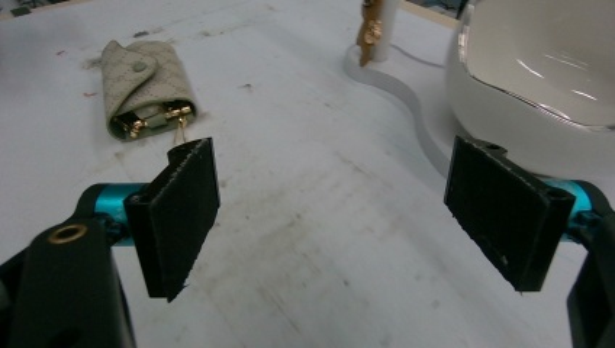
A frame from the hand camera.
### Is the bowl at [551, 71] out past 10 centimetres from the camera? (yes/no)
Yes

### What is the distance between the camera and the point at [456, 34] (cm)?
18.6 centimetres.

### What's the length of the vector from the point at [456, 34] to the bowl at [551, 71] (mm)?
Just about 91 millimetres.

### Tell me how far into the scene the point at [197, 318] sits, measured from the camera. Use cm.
Depth: 14.8 centimetres.

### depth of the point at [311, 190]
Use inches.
Looks like 7.9 inches.

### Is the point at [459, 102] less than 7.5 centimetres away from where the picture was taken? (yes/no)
No

